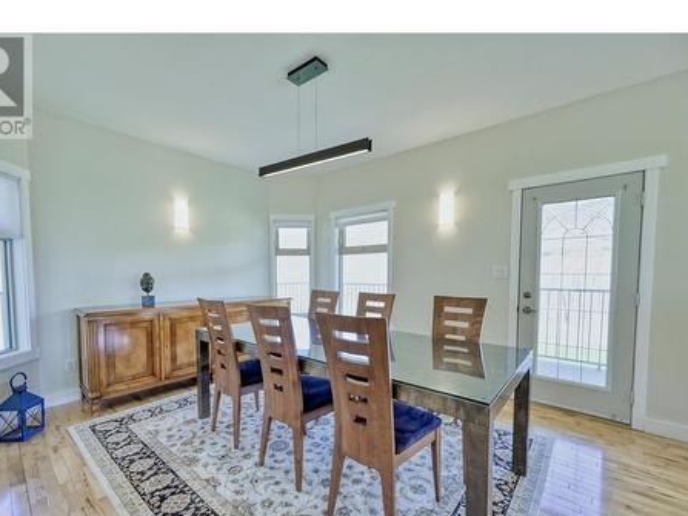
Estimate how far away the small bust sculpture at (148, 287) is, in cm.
336.9
